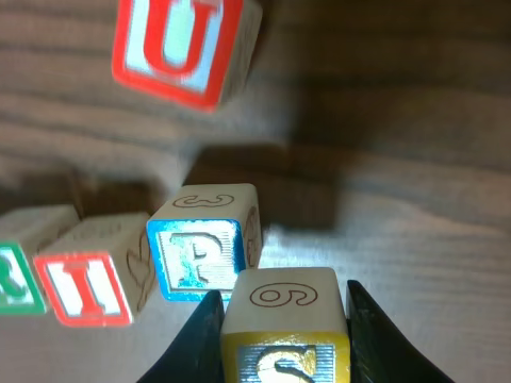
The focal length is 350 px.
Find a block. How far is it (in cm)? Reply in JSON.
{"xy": [283, 330], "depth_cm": 7.5}
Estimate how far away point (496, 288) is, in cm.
13.2
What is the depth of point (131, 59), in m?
0.089
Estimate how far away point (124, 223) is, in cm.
13.4
